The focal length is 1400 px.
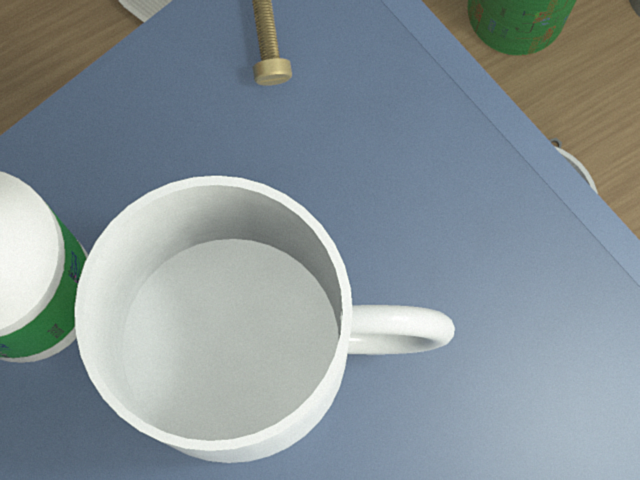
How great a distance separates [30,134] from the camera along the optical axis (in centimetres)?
55.8

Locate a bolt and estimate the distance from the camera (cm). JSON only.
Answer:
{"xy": [268, 47], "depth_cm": 55.3}

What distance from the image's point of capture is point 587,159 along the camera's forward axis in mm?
1024

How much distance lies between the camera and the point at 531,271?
21.53 inches

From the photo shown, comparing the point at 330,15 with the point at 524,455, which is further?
the point at 330,15

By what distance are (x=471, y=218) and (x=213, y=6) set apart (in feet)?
0.445

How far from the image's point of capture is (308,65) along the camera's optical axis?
56.4 centimetres

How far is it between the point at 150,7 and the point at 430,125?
1.704 feet

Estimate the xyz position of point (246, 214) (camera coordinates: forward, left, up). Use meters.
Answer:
(0.498, 0.026, 0.009)

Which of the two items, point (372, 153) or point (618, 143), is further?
point (618, 143)

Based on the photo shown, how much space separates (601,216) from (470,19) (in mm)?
507

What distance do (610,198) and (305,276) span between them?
52.6cm

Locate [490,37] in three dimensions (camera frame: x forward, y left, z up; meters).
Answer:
(1.018, -0.124, 0.148)

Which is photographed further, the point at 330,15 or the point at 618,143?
the point at 618,143

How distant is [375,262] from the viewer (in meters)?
0.548

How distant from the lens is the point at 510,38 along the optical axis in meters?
1.002

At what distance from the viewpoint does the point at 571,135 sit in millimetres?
1028

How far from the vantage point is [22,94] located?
3.393 feet
